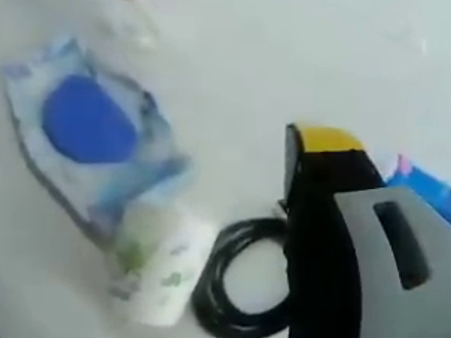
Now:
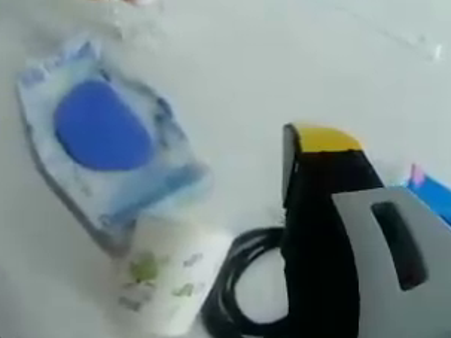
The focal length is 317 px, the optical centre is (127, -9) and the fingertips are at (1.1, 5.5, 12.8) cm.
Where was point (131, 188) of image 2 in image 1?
[118, 180]
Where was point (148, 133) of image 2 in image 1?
[133, 125]
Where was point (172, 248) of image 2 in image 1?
[159, 238]
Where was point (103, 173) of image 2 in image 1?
[90, 165]
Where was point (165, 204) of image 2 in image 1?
[151, 195]
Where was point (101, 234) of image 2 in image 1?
[90, 226]
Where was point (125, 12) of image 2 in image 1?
[117, 7]
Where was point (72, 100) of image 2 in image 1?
[58, 94]
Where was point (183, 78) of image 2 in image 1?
[171, 72]
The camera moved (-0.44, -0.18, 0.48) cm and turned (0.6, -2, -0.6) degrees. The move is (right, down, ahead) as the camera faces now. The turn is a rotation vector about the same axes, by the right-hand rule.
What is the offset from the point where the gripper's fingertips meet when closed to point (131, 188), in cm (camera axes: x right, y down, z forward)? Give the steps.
In image 1: (118, 180)
Lens distortion: too large to triangulate
Estimated depth ~ 22.2 cm
Right of the camera ~ 0.4 cm
Down from the camera ~ 16.1 cm
From the fingertips = (right, down, depth) - fingertips = (0.4, 16.1, 22.2) - (1.1, 5.5, 12.8) = (-0.7, 10.6, 9.4) cm
Between the fingers? no
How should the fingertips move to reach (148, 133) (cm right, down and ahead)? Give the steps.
In image 1: (133, 125)
Lens distortion: too large to triangulate
Estimated depth ~ 26.8 cm
Right of the camera ~ 1.9 cm
Down from the camera ~ 13.0 cm
From the fingertips = (right, down, depth) - fingertips = (1.9, 13.0, 26.8) - (1.1, 5.5, 12.8) = (0.8, 7.5, 14.0) cm
Between the fingers? no
